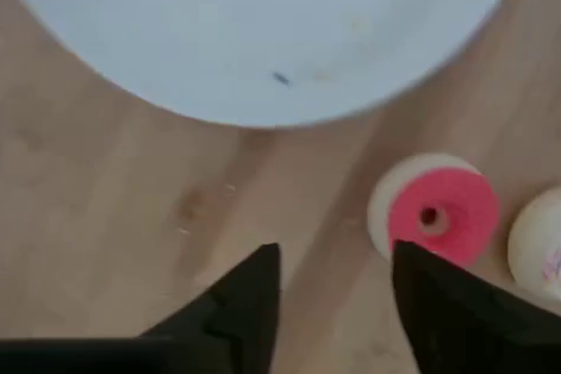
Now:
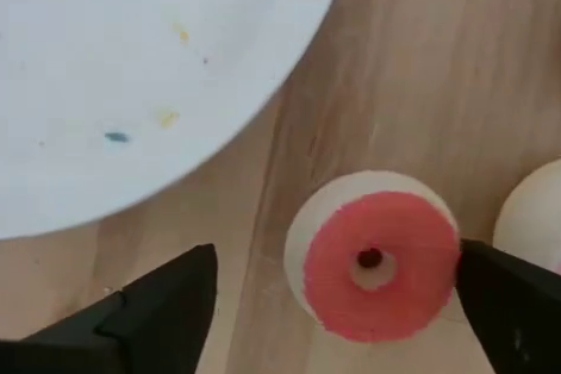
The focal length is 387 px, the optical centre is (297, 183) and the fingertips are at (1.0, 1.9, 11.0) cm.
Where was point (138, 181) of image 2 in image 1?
[288, 114]
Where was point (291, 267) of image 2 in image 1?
[376, 204]
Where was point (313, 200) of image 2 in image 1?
[402, 164]
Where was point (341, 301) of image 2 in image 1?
[409, 237]
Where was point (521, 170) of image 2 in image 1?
[541, 188]
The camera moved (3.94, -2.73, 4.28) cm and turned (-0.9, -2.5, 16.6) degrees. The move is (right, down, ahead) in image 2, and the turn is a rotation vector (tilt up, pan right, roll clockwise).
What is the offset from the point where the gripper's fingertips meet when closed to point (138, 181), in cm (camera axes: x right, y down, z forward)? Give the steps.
In image 1: (288, 114)
Lens distortion: small
Corrected for the turn = (288, 114) rotated by (0.9, 2.5, -16.6) degrees = (284, 111)
Parallax in x = 284 - 138 = 146 px
Pixels from centre = 284 - 297 = -13 px
Depth = (focal length * move right - pixels from centre * move ahead) / parallax = (387 * 3.94 - (-13) * 4.28) / 146 = (1524.78 - (-55.64)) / 146 = 1580.42 / 146 = 10.8 cm
Right of the camera = (x - centre x) * depth / focal length = (138 - 297) * 10.8 / 387 = -4.4 cm
Down from the camera = (y - centre y) * depth / focal length = (181 - 183) * 10.8 / 387 = -0.1 cm
From the fingertips = (right, down, depth) - fingertips = (-4.4, -0.1, 10.8) - (1.0, 1.9, 11.0) = (-5.4, -2.0, -0.2) cm
Between the fingers? no
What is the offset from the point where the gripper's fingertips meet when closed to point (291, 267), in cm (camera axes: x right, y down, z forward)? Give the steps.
In image 1: (376, 204)
Lens distortion: small
Corrected for the turn = (376, 204) rotated by (0.9, 2.5, -16.6) degrees = (395, 172)
Parallax in x = 395 - 291 = 104 px
Pixels from centre = 395 - 297 = 98 px
Depth = (focal length * move right - pixels from centre * move ahead) / parallax = (387 * 3.94 - 98 * 4.28) / 104 = (1524.78 - 419.44) / 104 = 1105.34 / 104 = 10.6 cm
Right of the camera = (x - centre x) * depth / focal length = (291 - 297) * 10.6 / 387 = -0.2 cm
Down from the camera = (y - centre y) * depth / focal length = (267 - 183) * 10.6 / 387 = 2.3 cm
From the fingertips = (right, down, depth) - fingertips = (-0.2, 2.3, 10.6) - (1.0, 1.9, 11.0) = (-1.2, 0.4, -0.4) cm
Between the fingers? yes
